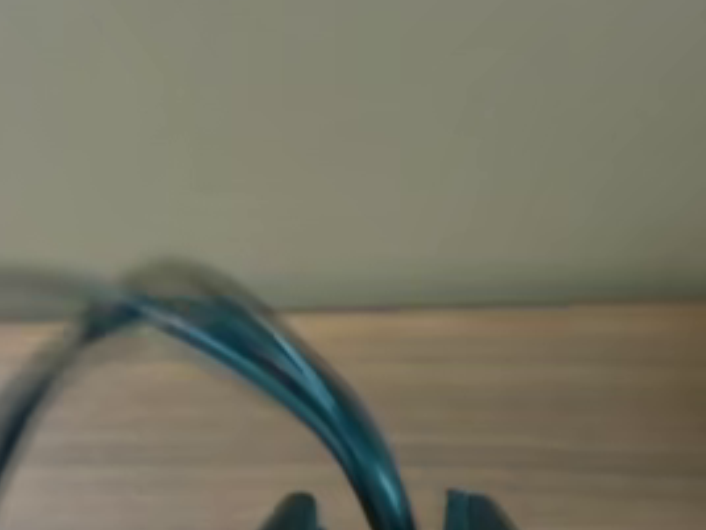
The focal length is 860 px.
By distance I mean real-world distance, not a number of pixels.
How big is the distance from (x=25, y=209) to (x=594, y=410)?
321mm

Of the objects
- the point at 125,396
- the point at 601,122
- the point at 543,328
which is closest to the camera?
the point at 601,122

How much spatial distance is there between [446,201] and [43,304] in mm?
238

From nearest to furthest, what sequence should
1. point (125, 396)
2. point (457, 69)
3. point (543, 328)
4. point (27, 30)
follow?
point (27, 30) → point (457, 69) → point (125, 396) → point (543, 328)

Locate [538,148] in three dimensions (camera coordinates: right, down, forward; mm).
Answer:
(97, -61, 440)

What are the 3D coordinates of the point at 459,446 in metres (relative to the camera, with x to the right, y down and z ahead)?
(0.056, 0.094, 0.449)

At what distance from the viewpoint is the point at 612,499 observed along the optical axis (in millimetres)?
430

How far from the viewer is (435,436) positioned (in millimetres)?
454

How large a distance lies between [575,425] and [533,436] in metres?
0.025

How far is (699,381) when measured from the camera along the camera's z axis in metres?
0.483

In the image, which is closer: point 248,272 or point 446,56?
point 446,56

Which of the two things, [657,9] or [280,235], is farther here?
[280,235]

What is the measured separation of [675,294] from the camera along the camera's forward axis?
0.530 metres

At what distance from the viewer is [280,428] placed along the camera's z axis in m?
0.454

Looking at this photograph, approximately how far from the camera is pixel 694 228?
19.28 inches

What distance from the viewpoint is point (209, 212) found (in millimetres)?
460

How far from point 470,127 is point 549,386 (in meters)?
0.154

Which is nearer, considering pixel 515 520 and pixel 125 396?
pixel 515 520

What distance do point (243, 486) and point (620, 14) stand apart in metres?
0.290

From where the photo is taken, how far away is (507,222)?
478 mm

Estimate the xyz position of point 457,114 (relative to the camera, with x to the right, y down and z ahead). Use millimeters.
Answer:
(52, -75, 422)

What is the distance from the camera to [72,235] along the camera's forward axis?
18.35 inches

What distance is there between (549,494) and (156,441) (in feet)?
0.660
